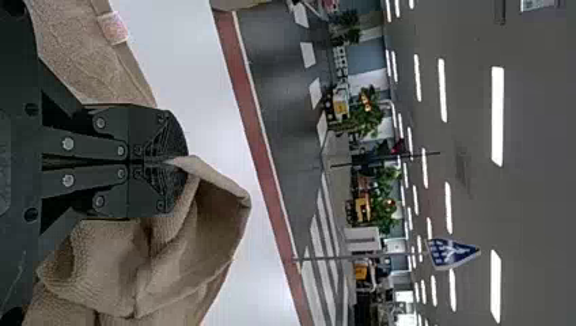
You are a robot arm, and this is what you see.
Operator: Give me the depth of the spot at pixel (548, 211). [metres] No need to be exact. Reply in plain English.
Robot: In this image, the depth of the spot at pixel (548, 211) is roughly 3.0 m.
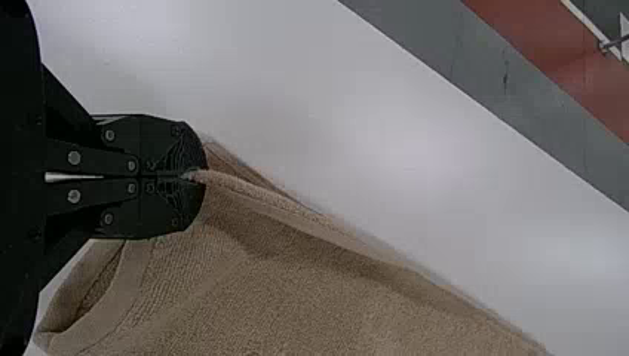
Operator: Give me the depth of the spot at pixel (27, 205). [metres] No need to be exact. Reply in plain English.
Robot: In this image, the depth of the spot at pixel (27, 205) is roughly 0.1 m.
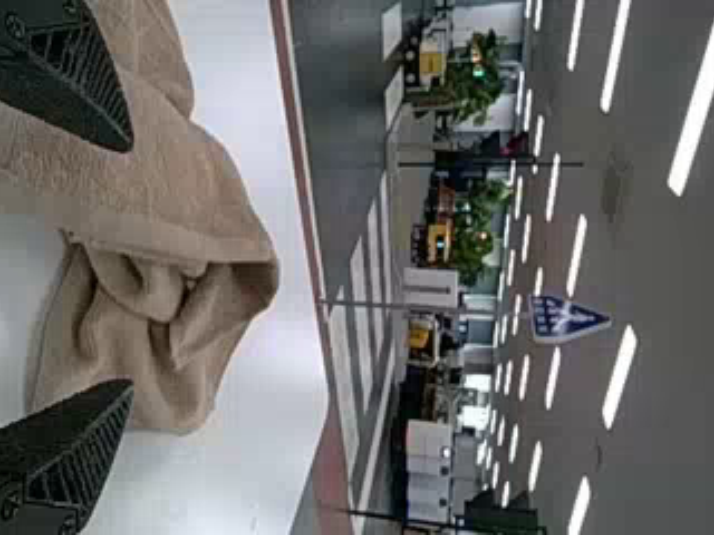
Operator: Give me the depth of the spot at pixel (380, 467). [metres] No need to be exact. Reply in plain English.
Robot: In this image, the depth of the spot at pixel (380, 467) is roughly 7.4 m.
